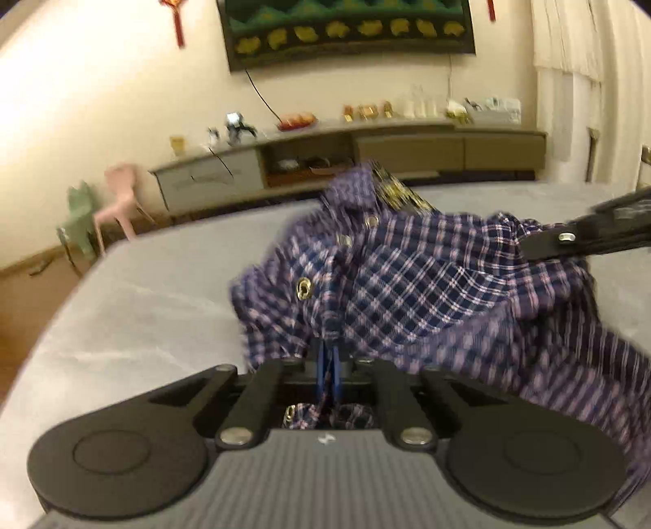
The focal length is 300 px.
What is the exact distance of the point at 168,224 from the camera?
5.750 feet

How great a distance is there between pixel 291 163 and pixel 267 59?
0.612 m

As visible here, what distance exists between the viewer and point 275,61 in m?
1.292

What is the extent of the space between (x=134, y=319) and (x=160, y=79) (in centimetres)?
175.3

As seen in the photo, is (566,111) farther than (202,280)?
Yes

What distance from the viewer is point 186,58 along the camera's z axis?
4.197 ft

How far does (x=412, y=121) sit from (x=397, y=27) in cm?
57.1

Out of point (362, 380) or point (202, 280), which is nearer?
point (362, 380)

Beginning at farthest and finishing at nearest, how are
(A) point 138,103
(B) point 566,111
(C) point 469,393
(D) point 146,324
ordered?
1. (A) point 138,103
2. (B) point 566,111
3. (D) point 146,324
4. (C) point 469,393

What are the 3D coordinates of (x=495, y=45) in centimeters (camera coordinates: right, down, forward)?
(101.5, -141.0, 124.1)

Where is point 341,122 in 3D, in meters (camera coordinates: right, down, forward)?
(0.064, -0.813, 1.470)

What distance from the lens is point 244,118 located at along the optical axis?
5.040 feet

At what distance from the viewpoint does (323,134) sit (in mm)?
1352

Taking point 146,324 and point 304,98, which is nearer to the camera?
point 146,324

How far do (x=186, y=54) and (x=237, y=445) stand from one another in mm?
1956

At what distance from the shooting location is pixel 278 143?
1.486 metres

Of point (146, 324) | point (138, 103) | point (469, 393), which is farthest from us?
point (138, 103)

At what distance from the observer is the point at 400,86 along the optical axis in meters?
1.457

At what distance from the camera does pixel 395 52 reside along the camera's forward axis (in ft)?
4.377

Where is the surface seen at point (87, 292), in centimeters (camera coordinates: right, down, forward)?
(-42.6, 2.9, 41.1)

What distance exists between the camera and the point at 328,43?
1.245 m

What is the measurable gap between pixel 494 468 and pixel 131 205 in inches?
81.98

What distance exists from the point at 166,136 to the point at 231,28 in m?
0.774
